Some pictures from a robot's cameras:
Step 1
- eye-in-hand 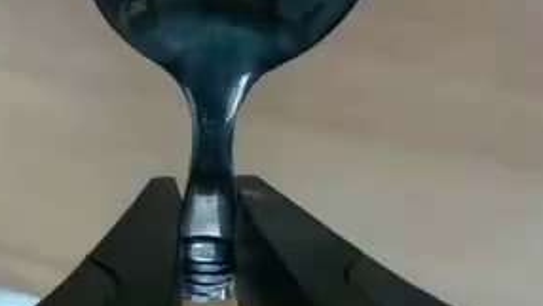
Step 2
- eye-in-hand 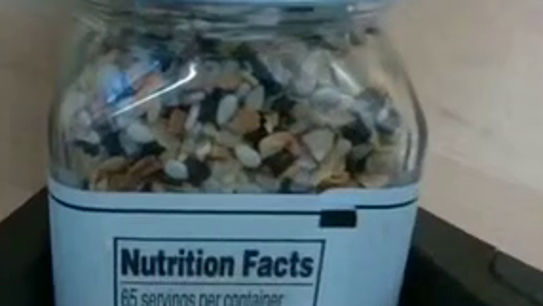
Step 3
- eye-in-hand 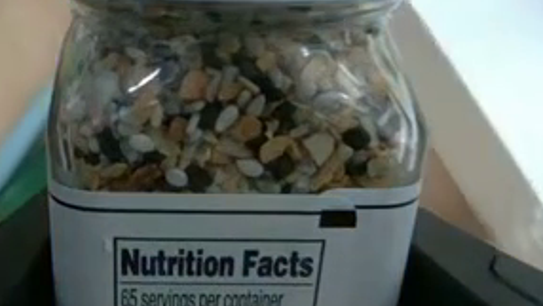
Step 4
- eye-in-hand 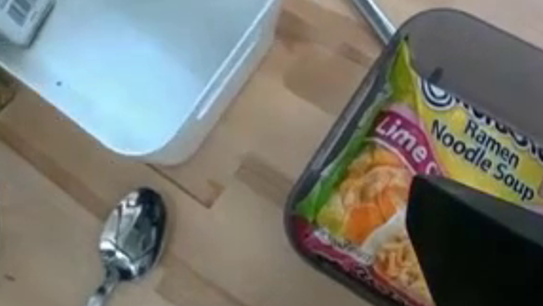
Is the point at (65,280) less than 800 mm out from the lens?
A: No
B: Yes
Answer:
B: Yes
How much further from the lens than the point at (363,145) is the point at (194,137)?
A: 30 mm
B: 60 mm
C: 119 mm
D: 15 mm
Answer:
B: 60 mm
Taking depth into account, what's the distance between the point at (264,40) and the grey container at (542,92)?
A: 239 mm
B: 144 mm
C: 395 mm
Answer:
B: 144 mm
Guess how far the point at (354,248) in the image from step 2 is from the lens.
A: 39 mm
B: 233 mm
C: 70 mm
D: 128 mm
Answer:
C: 70 mm
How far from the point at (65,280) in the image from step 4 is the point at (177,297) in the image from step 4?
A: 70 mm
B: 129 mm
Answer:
A: 70 mm
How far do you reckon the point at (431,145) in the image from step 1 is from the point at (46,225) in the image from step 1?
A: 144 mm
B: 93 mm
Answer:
B: 93 mm
